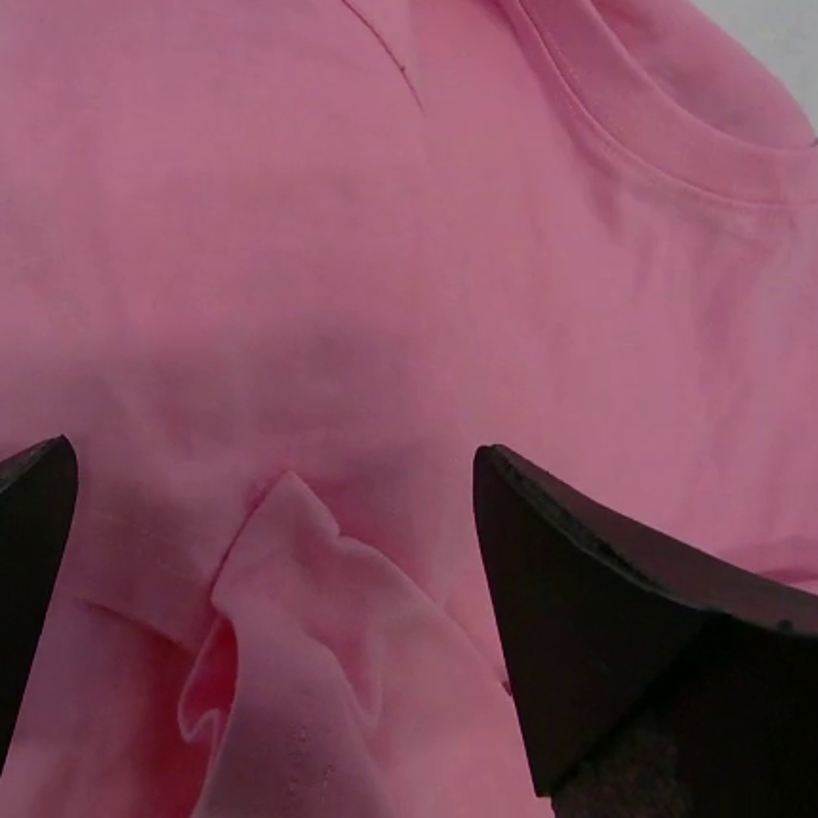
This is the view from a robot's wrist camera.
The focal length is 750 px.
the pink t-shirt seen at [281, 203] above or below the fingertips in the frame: above
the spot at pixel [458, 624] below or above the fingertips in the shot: below
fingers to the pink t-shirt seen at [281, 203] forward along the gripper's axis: 7.8 cm
